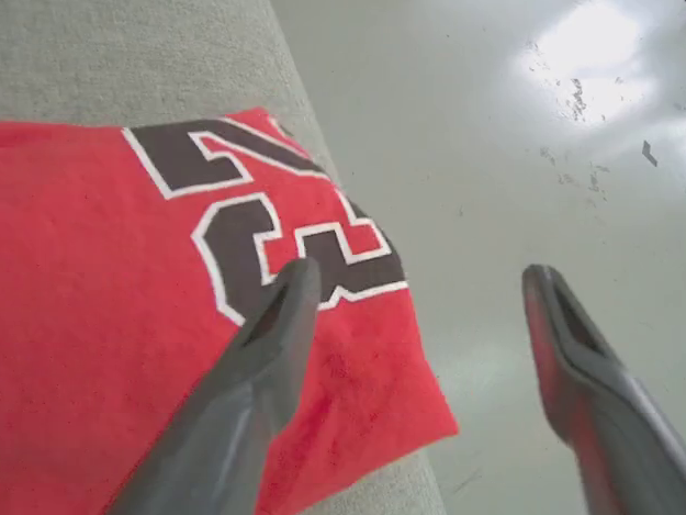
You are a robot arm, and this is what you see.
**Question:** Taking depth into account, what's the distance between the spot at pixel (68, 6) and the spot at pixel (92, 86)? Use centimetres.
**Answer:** Approximately 3.8cm.

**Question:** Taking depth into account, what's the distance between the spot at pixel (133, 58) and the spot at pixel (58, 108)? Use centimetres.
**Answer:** Approximately 4.0cm.

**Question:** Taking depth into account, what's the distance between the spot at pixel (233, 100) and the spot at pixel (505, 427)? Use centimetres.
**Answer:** Approximately 60.1cm.

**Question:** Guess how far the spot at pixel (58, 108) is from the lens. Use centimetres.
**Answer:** Approximately 19.8cm.

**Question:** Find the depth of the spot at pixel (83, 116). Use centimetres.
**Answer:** Approximately 20.1cm.

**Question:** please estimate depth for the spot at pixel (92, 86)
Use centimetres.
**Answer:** Approximately 20.8cm.

